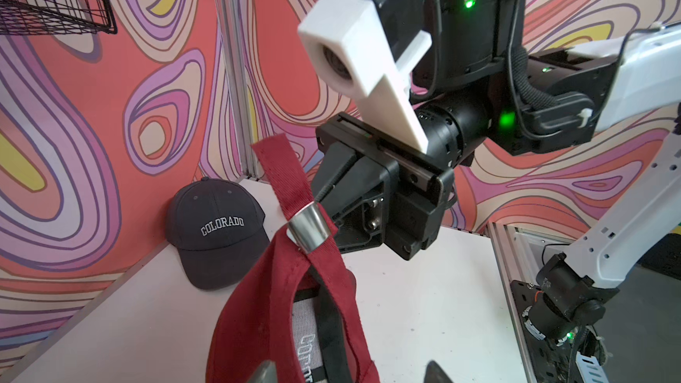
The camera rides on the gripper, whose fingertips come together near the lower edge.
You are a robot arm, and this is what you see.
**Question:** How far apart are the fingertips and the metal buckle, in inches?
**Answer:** 2.8 inches

